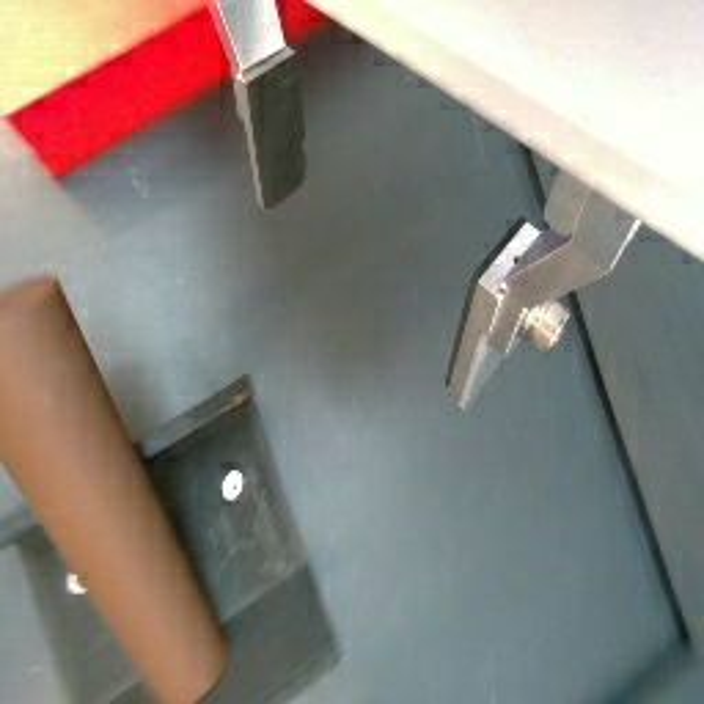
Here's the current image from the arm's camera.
Question: Please determine whether the spot at (334, 504) is closer to the camera than the spot at (290, 675). Reply YES or NO.
Answer: NO

Question: Estimate the camera's range to the spot at (474, 347). A rough figure will do.
Answer: Its depth is about 0.13 m.

Question: Where along the depth axis is the spot at (573, 298), counting from the camera? A rough figure will do.
Answer: It's roughly 0.28 m from the lens.

Question: Depth reading at the spot at (240, 669)? A rough figure will do.
Answer: Close to 0.20 m.

Question: I'd like the distance from the camera to the spot at (391, 284). A rough figure will do.
Answer: 0.26 m, roughly.

